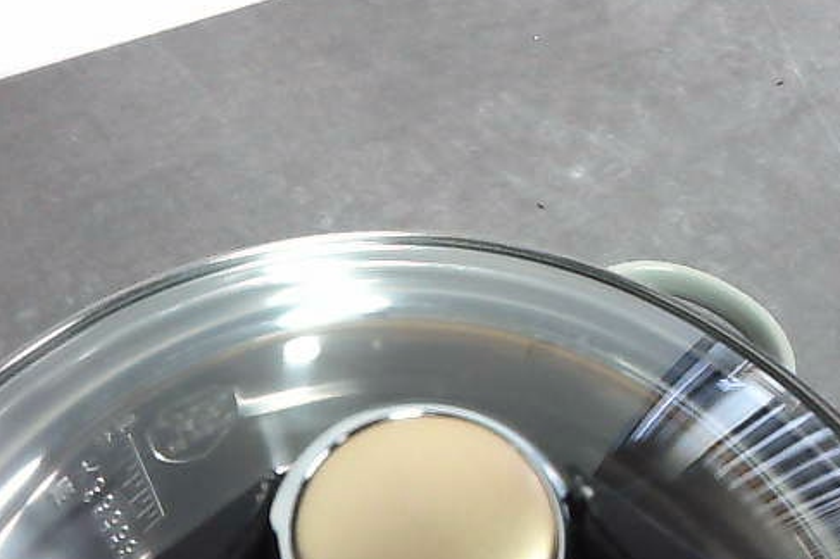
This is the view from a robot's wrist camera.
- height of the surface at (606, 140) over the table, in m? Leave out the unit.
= 0.000
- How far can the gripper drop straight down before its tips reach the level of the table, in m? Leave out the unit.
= 0.183
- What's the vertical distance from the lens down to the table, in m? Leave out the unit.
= 0.303
